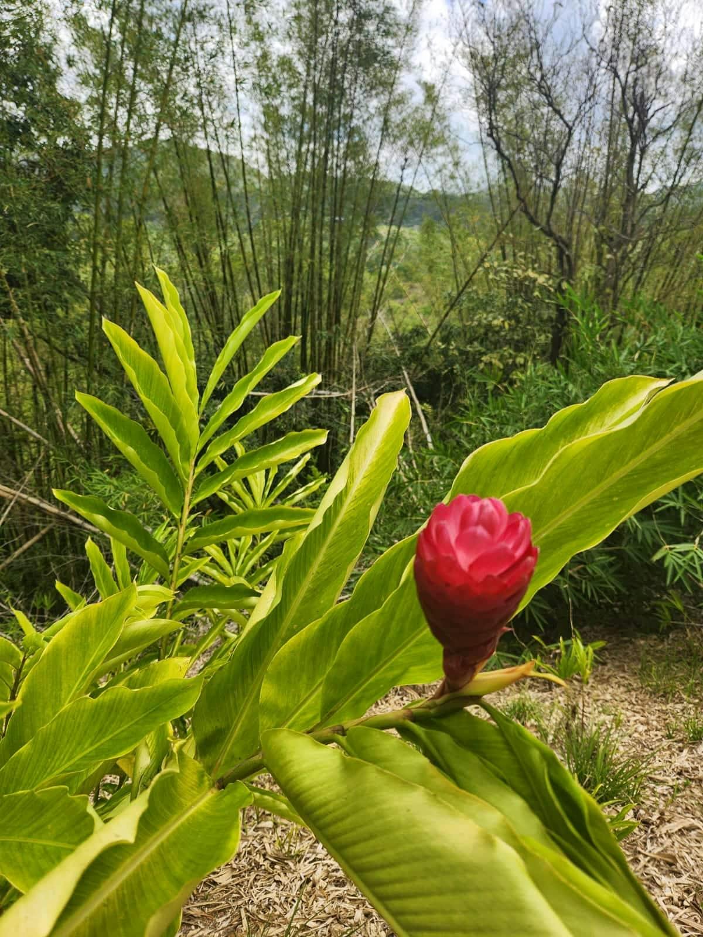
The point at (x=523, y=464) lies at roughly 50 cm from the camera.
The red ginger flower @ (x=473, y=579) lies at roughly 35 cm from the camera.
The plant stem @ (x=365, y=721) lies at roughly 44 cm from the camera.
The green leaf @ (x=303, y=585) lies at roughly 51 cm from the camera.
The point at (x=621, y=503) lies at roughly 45 cm from the camera.
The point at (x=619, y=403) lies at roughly 50 cm from the camera.
